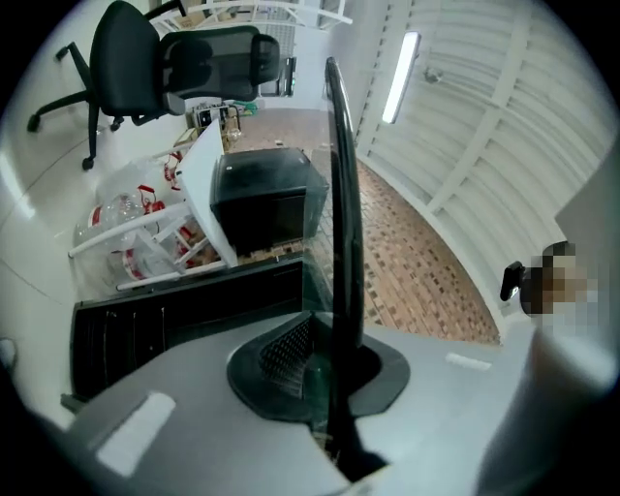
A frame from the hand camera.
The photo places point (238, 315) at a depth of 2 feet.
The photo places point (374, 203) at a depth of 4 feet.
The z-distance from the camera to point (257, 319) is 2 feet.
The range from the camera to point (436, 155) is 4 feet.
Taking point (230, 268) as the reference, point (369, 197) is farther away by 3 feet.
